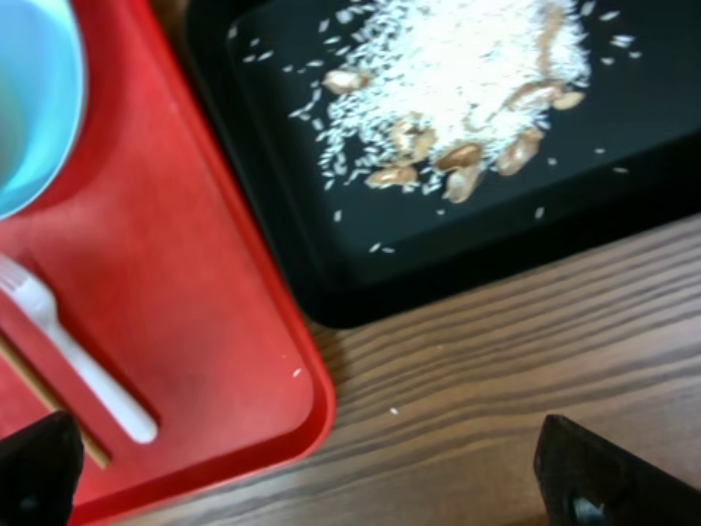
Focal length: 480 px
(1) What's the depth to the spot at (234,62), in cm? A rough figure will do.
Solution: About 26 cm.
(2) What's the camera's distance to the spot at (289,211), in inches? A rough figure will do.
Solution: About 11 in.
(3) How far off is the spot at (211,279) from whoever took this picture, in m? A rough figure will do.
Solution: About 0.29 m.
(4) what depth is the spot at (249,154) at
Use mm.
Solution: About 249 mm.
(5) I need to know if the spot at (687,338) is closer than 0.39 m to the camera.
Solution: Yes.
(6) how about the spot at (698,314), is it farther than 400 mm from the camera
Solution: No.
